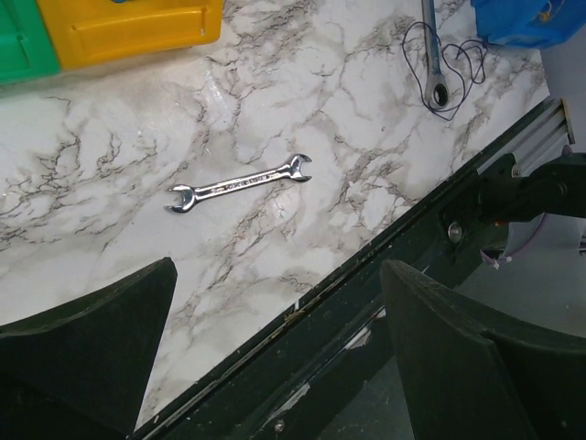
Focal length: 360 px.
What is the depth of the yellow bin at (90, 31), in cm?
25.0
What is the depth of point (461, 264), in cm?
51.4
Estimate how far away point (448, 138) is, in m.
0.492
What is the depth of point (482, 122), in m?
0.534
